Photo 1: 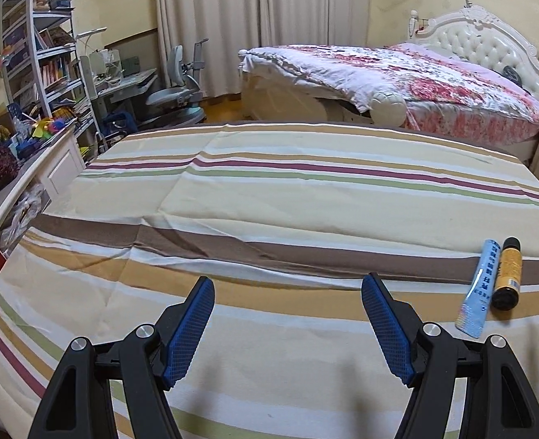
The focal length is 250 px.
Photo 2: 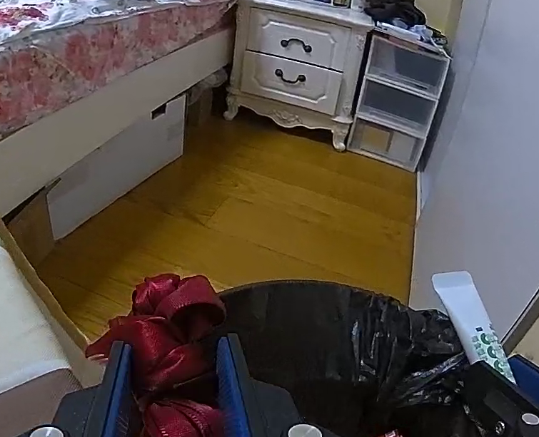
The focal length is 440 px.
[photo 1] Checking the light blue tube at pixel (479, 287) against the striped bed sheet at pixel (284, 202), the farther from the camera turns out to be the striped bed sheet.
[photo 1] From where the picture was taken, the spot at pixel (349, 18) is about 221.5 centimeters away.
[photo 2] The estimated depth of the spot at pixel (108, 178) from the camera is 121.1 centimeters.
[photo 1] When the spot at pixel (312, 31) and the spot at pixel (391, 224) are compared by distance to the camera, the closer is the spot at pixel (391, 224).
